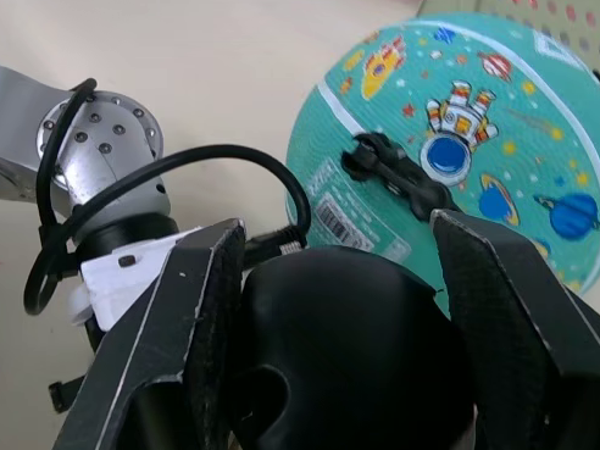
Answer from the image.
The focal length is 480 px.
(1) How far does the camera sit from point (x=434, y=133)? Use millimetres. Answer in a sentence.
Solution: Point (x=434, y=133) appears at a camera distance of 192 mm.
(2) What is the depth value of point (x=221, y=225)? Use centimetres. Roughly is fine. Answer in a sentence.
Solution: The z-distance from the camera to point (x=221, y=225) is 9 cm.
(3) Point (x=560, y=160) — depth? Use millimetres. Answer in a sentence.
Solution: The z-distance from the camera to point (x=560, y=160) is 191 mm.
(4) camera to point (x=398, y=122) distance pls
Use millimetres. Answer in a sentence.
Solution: Point (x=398, y=122) has a depth from the camera of 195 mm.
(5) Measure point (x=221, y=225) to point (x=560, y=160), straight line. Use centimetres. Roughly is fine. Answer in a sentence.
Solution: Point (x=221, y=225) and point (x=560, y=160) are 16 cm apart.
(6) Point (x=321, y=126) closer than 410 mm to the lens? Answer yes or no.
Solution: yes
